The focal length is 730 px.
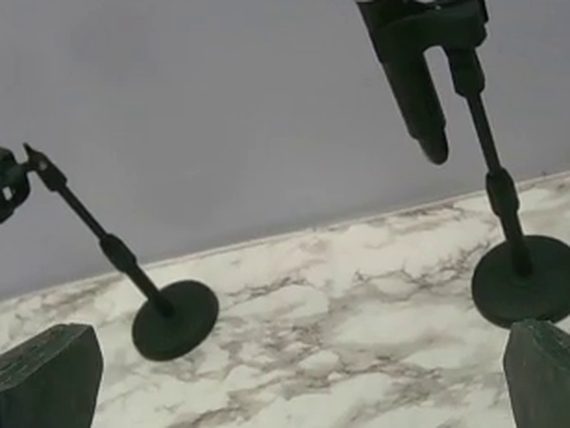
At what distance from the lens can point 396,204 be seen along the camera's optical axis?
85.2cm

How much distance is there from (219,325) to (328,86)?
296mm

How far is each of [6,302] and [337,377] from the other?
548 millimetres

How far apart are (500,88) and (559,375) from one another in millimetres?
661

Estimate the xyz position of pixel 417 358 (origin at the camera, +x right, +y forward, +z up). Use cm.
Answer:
(12.8, 69.0, -13.9)

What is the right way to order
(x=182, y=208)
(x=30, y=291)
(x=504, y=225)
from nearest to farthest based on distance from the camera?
1. (x=504, y=225)
2. (x=182, y=208)
3. (x=30, y=291)

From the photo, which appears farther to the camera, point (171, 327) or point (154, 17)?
point (171, 327)

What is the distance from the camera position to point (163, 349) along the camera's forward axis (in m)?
0.822

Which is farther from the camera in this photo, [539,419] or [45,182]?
[45,182]

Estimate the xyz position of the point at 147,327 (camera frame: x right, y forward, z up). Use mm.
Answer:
(-160, 859, -133)

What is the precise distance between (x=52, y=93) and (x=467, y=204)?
18.44 inches

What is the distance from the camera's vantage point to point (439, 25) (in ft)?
1.641

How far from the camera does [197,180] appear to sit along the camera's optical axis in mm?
864

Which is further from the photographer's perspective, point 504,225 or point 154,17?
point 154,17

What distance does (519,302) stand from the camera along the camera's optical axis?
0.670 metres

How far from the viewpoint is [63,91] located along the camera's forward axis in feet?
2.616

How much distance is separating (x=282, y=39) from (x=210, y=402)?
0.376m

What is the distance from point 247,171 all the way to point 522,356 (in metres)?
0.718

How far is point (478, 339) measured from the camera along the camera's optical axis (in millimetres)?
677

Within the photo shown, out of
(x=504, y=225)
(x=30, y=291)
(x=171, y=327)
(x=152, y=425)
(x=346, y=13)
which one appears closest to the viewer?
(x=504, y=225)

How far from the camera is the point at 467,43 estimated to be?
1.650 feet

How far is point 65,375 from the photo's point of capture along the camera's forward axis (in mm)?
131

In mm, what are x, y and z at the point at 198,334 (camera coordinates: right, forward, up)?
(-96, 822, -136)
